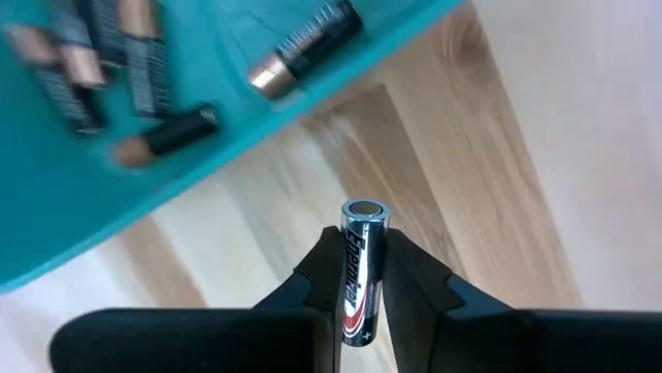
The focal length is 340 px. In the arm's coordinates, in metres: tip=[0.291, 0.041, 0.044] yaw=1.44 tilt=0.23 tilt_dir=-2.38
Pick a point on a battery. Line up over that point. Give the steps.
Battery: pixel (363, 271)
Going straight down, the gripper lands at: (364, 249)
Error right in the picture ≈ 0.001 m
Error up in the picture ≈ -0.001 m
Picture right, in the arm's axes = (cos(yaw), sin(yaw)) = (cos(1.44), sin(1.44)) = (0.130, 0.991)
Picture up, in the arm's axes = (-sin(yaw), cos(yaw)) = (-0.991, 0.130)
Move = error right × picture right + error up × picture up = 0.001 × (0.130, 0.991) + (-0.001) × (-0.991, 0.130) = (0.001, 0.001) m
New position = tip + move = (0.291, 0.041) + (0.001, 0.001) = (0.292, 0.042) m
Distance to move = √(0.001² + 0.001²) = 0.001 m
Already lined up (within 0.02 m)? 0.001 < 0.02, so yes
